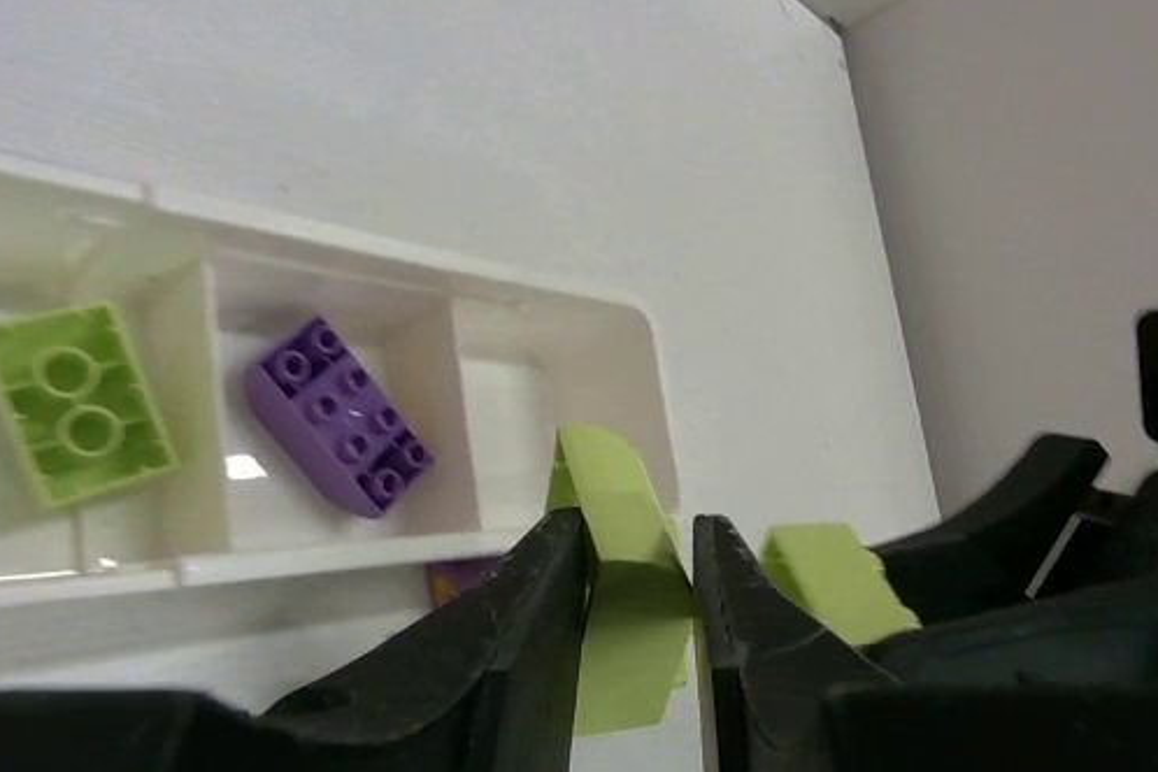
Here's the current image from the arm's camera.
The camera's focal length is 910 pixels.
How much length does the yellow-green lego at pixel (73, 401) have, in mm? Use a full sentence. Lengthwise, the yellow-green lego at pixel (73, 401) comes in at around 49 mm.
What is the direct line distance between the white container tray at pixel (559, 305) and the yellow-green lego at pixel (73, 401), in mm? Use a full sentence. The distance of the white container tray at pixel (559, 305) from the yellow-green lego at pixel (73, 401) is about 164 mm.
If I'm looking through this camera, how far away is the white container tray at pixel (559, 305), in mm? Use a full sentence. Relative to the camera, the white container tray at pixel (559, 305) sits at a depth of 346 mm.
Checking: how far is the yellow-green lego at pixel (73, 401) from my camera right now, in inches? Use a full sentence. The estimated depth of the yellow-green lego at pixel (73, 401) from the camera is 9.1 in.
